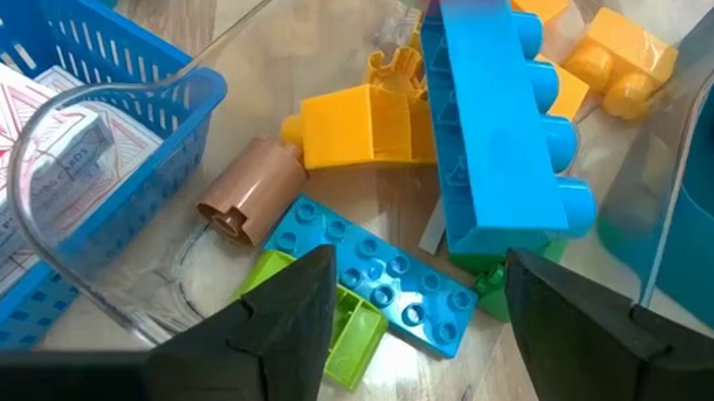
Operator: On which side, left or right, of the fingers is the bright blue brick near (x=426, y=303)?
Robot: right
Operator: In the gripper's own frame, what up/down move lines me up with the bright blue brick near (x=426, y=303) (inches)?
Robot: down by 2.4
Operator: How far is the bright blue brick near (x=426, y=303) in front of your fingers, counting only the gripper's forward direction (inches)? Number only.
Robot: 2.9
